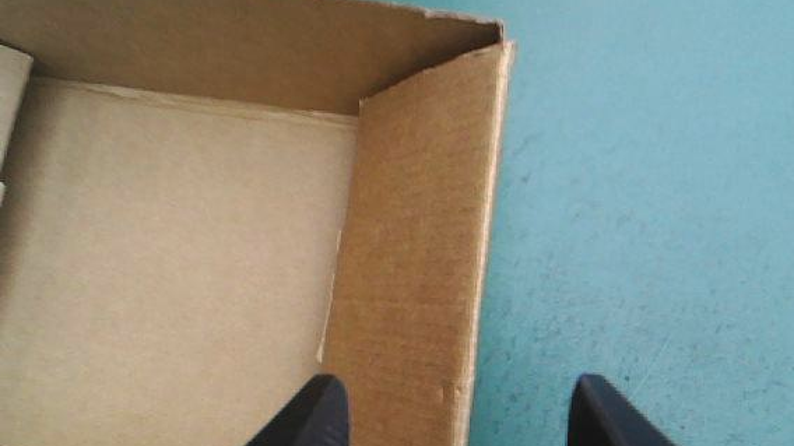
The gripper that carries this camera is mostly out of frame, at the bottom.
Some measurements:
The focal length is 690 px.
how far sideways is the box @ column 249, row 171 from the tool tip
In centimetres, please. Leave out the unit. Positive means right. -9.9
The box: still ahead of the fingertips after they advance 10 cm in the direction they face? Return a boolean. True
